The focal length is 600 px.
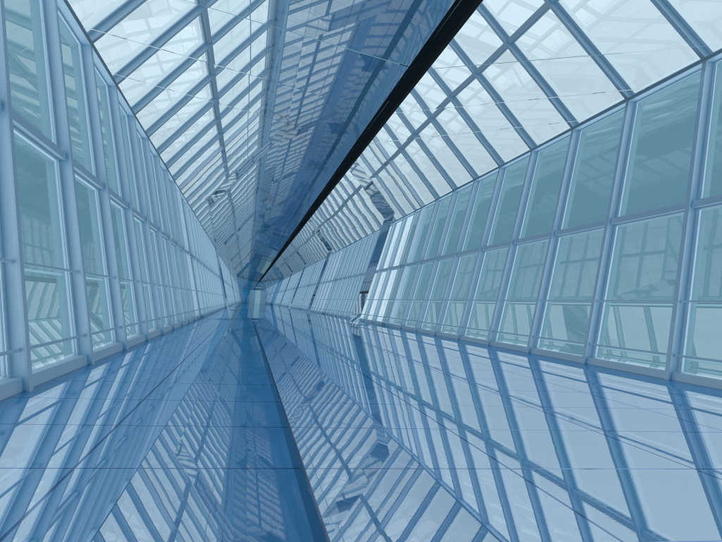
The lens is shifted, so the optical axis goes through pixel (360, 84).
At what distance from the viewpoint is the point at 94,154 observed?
899cm

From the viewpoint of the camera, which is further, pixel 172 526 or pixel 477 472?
pixel 477 472

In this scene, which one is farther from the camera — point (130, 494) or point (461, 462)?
point (461, 462)

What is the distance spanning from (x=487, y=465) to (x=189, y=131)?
1149 cm

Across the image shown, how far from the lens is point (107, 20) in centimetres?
852

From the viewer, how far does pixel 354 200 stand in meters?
18.7

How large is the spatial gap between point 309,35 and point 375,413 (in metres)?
4.35

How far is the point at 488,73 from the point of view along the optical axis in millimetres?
8149

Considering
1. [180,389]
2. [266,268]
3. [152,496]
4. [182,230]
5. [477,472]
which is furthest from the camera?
[266,268]

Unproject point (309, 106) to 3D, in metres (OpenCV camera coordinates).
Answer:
(-0.85, 0.37, 9.92)

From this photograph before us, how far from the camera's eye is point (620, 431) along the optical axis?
13.1ft

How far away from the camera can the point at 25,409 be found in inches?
151

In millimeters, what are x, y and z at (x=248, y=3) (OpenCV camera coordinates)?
(-1314, -945, 6975)

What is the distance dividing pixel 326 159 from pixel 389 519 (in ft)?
35.3

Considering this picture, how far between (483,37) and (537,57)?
4.54 ft

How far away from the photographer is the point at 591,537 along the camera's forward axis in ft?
6.80

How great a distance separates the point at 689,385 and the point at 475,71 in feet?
14.5

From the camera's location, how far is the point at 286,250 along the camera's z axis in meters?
35.9

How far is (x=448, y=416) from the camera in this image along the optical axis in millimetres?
4254

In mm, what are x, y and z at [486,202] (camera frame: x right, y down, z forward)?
(7605, 7169, 36274)

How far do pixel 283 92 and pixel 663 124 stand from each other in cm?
4153

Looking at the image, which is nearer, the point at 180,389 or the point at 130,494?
the point at 130,494

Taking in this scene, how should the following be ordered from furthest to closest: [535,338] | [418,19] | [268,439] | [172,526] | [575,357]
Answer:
[535,338], [575,357], [418,19], [268,439], [172,526]
